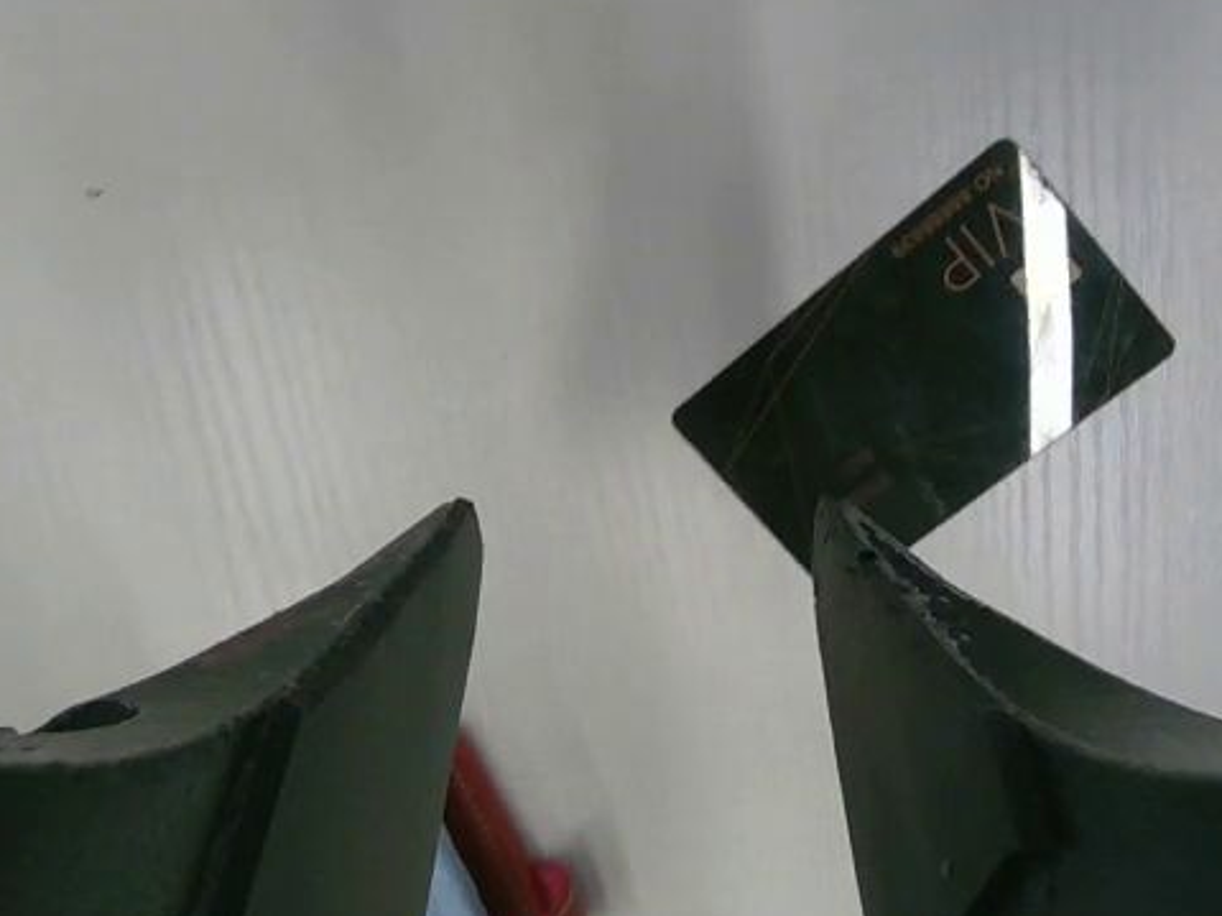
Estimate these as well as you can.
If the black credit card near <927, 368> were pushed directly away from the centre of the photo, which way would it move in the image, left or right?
right

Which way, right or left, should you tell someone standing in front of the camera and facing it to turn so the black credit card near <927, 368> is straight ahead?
left

